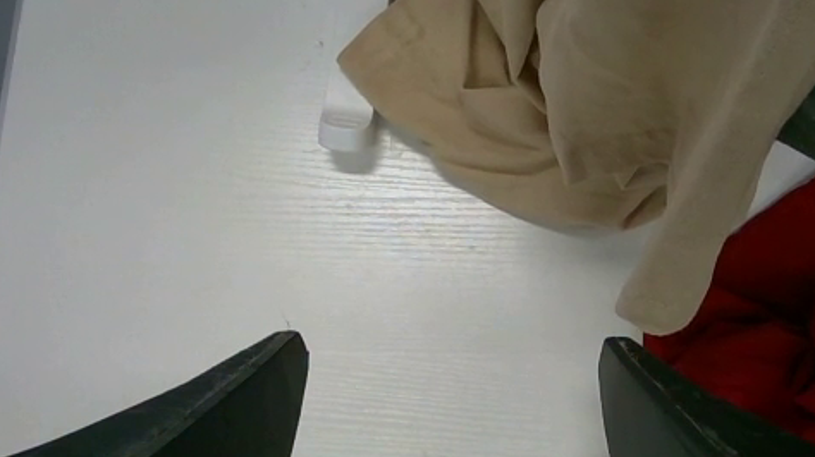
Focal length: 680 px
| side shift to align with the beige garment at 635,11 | Right 49mm. |
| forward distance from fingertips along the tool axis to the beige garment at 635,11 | 90mm. |
